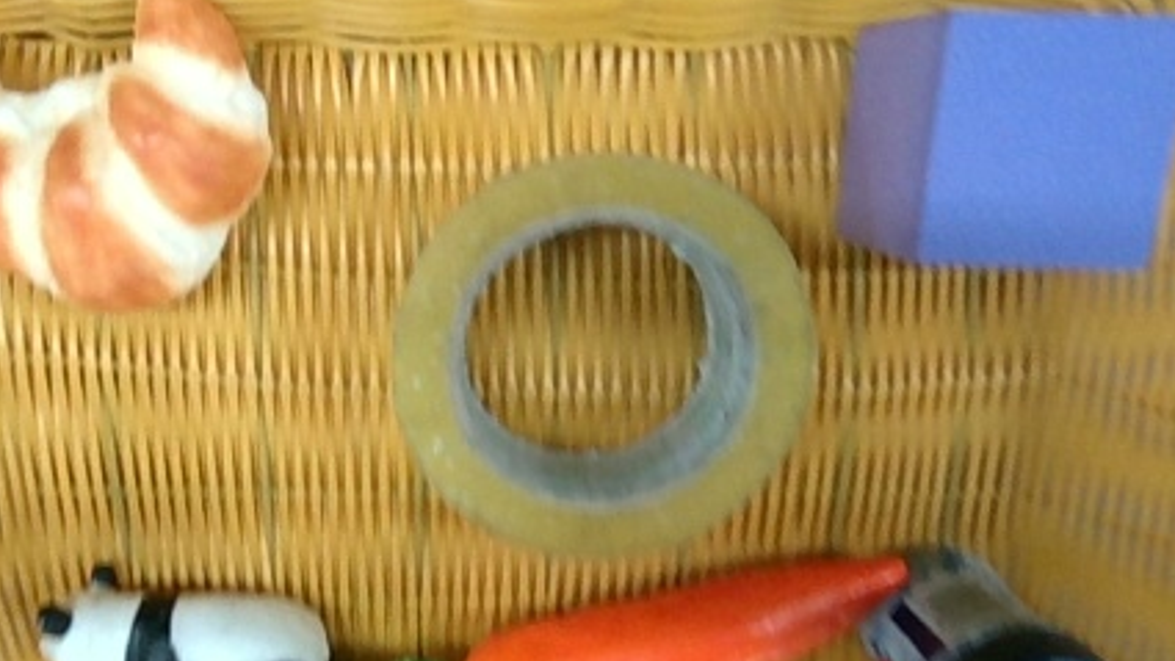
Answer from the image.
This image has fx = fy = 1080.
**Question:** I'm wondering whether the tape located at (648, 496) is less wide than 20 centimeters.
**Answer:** yes

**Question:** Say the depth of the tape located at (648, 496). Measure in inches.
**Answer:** 11.7

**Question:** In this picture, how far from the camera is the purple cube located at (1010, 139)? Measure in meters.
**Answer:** 0.259

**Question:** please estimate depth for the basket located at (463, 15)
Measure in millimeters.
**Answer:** 302

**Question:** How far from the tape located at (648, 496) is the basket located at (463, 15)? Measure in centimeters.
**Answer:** 14.5

